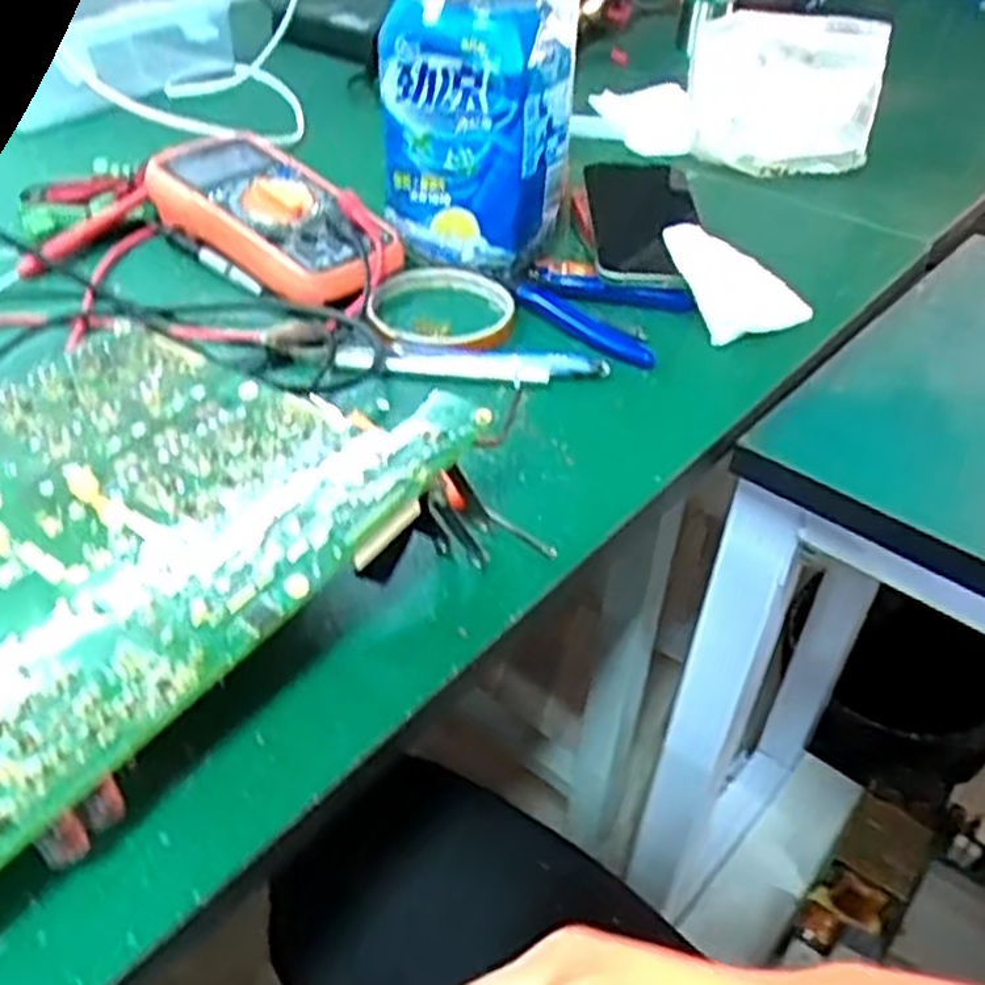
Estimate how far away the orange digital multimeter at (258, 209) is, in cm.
58.2
